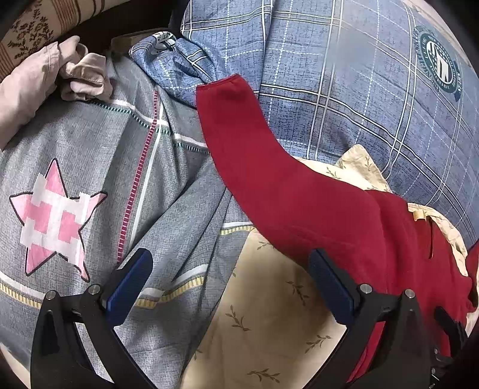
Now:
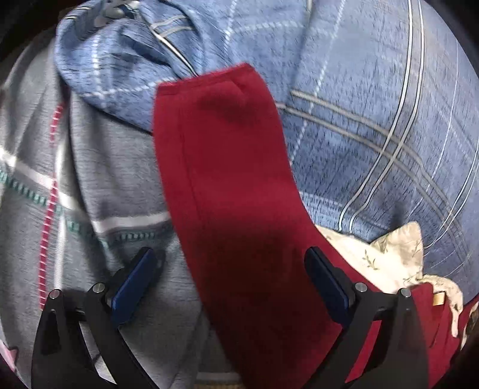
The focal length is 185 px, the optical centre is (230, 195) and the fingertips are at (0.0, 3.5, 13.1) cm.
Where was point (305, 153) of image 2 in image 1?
[274, 115]
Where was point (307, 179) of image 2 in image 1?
[279, 129]
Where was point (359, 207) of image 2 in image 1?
[317, 142]
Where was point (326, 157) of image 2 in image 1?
[285, 114]
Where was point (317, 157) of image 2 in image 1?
[281, 115]
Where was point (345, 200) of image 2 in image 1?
[306, 139]
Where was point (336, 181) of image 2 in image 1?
[296, 128]
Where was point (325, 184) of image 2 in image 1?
[290, 131]
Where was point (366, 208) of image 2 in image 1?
[321, 141]
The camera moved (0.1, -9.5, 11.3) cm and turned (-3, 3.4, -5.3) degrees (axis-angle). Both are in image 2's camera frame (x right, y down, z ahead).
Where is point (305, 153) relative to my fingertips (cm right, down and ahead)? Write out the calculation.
Match in image 1: (274, 115)
Lens distortion: too large to triangulate
Depth by eye ~ 14.5 cm
Right of the camera ~ 6.3 cm
Down from the camera ~ -3.6 cm
Offset = (right, down, depth) - fingertips = (6.3, -3.6, 14.5) - (0.0, 3.5, 13.1) = (6.3, -7.1, 1.4) cm
Between the fingers? no
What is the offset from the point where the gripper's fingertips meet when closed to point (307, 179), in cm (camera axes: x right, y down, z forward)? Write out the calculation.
Match in image 1: (279, 129)
Lens distortion: too large to triangulate
Depth by eye ~ 15.7 cm
Right of the camera ~ 6.9 cm
Down from the camera ~ -1.5 cm
Offset = (right, down, depth) - fingertips = (6.9, -1.5, 15.7) - (0.0, 3.5, 13.1) = (6.9, -5.0, 2.6) cm
Between the fingers? no
